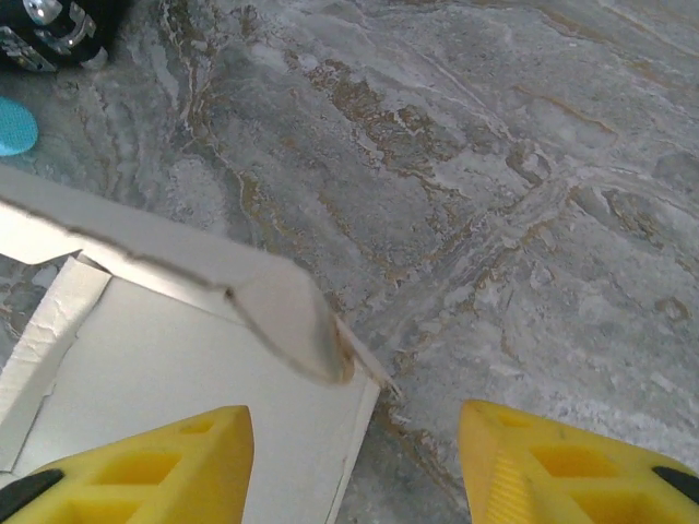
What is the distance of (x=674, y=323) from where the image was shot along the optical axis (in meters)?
0.207

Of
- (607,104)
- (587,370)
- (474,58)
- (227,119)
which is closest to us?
(587,370)

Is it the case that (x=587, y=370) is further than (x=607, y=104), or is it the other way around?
(x=607, y=104)

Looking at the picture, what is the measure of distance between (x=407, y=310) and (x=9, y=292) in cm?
27.4

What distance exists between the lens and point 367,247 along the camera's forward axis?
251mm

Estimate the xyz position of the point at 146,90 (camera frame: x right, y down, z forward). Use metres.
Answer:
(-0.156, -0.132, 0.322)

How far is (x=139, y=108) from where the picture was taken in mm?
318

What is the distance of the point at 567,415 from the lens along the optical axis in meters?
0.205

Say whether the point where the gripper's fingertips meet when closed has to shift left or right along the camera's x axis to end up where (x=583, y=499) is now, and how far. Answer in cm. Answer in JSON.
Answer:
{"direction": "right", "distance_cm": 3.1}

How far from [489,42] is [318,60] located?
4.56 inches

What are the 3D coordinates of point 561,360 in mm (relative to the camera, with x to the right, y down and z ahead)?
(106, 49, 212)

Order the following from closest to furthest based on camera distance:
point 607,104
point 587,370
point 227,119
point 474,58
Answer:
1. point 587,370
2. point 607,104
3. point 474,58
4. point 227,119

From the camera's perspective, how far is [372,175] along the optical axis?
0.864 feet

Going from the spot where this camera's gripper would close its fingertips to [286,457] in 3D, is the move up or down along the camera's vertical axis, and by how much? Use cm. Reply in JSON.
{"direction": "down", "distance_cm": 6.8}

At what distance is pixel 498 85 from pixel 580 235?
107 millimetres

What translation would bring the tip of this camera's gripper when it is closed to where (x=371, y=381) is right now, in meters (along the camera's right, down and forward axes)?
(0.010, 0.028, 0.133)

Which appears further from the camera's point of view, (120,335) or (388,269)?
(120,335)

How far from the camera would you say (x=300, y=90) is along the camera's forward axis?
0.294 metres

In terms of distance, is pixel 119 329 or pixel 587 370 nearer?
pixel 587 370

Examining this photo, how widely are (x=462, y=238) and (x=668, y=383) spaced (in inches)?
4.73

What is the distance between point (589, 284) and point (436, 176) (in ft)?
0.336

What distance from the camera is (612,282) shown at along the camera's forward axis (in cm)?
21.9

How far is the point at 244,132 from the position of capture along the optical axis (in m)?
0.293

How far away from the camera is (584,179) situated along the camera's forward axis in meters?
0.237

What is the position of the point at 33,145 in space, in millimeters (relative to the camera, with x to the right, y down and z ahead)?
(-247, -91, 328)

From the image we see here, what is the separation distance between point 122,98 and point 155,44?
53 mm

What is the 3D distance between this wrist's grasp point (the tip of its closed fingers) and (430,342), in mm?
140
